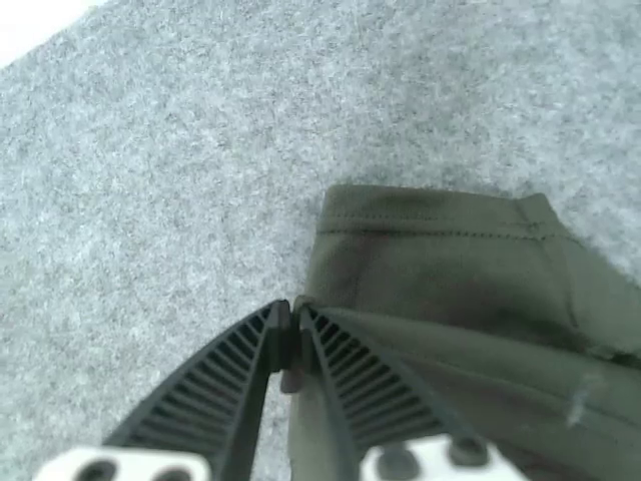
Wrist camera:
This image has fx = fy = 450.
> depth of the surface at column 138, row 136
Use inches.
8.6 in.
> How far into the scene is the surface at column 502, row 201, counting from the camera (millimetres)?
167 mm.
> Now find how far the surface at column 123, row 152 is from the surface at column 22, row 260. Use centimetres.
7.1 cm.
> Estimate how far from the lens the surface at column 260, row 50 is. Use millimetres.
213 mm.
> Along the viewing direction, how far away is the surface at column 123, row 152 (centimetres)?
21.8 cm.
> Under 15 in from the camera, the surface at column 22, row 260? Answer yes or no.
Yes.
